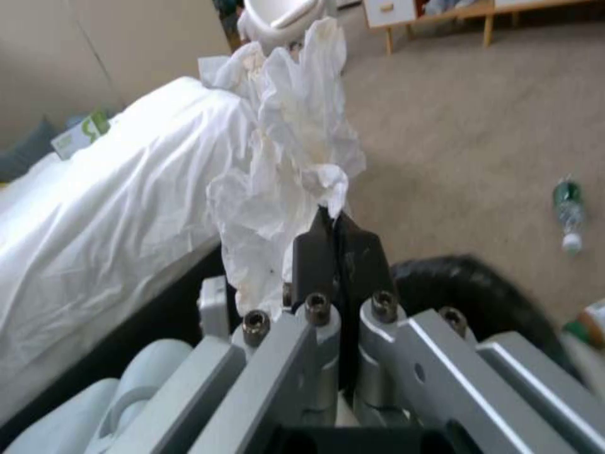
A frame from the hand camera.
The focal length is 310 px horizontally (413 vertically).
**What's the distance to the spot at (48, 71) from the camera position in inches? Round it.**
around 107 inches

**Work out how far the spot at (501, 54) is from the camera's viewpoint. Give it in inches. Round it.**
around 59 inches

**Find the depth of the spot at (182, 136). Give it in inches. Round it.**
around 27 inches

